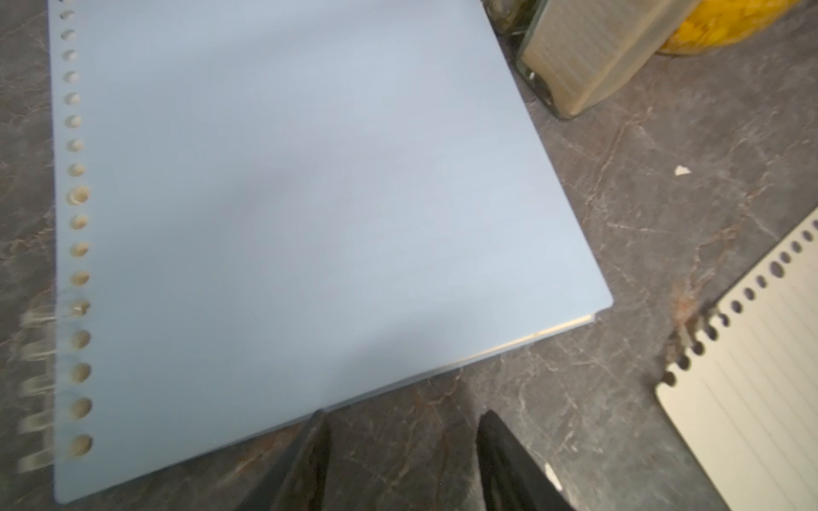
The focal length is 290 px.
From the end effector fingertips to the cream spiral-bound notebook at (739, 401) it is 5.2in.
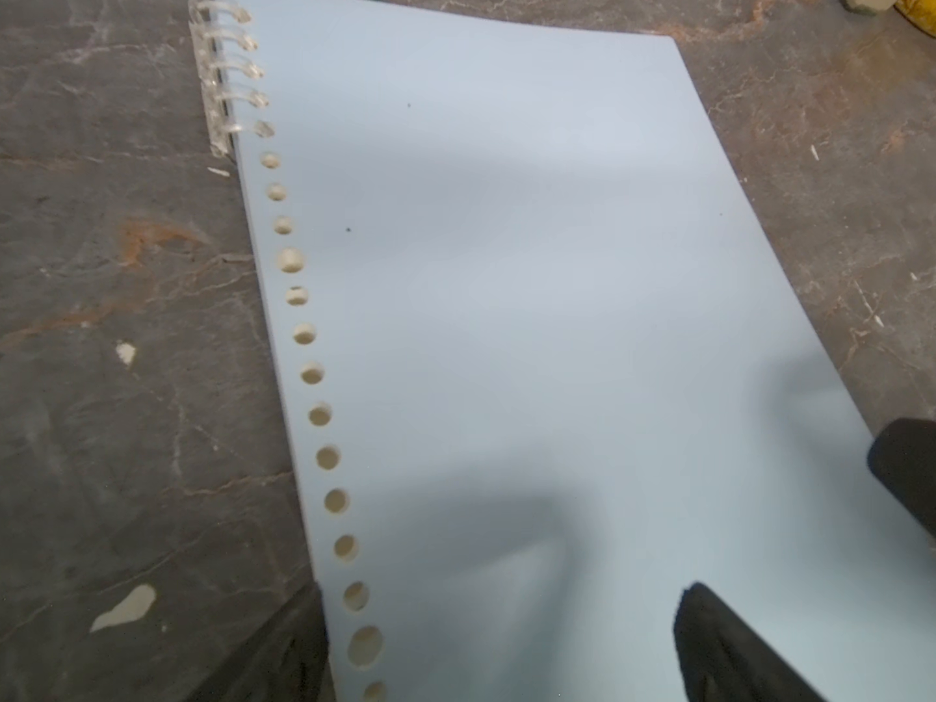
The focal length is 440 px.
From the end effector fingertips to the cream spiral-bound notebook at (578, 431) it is 2.0in.
